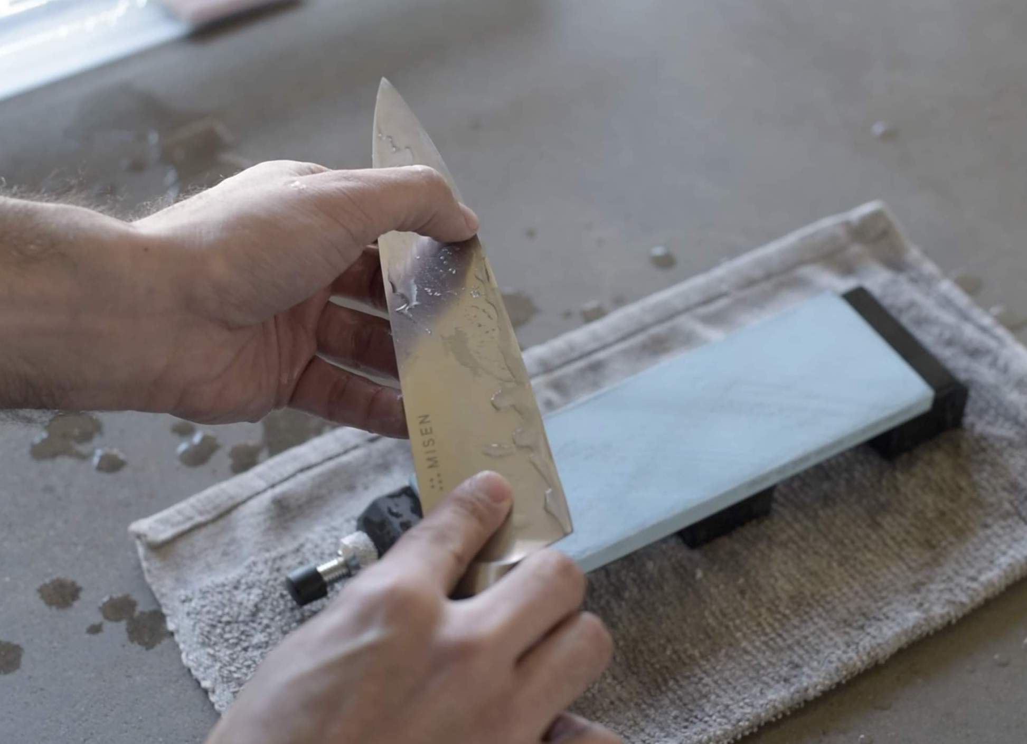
**Question:** How far apart are the black rubber base near (922, 367) and pixel (690, 54) in real space, point to point?
**Answer:** 302 millimeters

**Question:** Looking at this photo, what's the depth of the knife near (462, 370)?
**Answer:** 529 millimeters

**Question:** What's the camera depth reading for the sharpening stone near (727, 426)?
**Answer:** 603 millimeters

**Question:** Does the gap between the lens and the black rubber base near (922, 367) exceed 370 millimeters?
**Answer:** Yes

**Question:** the camera and pixel (370, 35) less than 2000 millimeters apart?
**Answer:** Yes

**Question:** I want to know how far pixel (426, 210) is from the camera.
**Answer:** 540 millimeters

**Question:** Could you estimate how far pixel (245, 630) is from the camera?
**Answer:** 587 millimeters

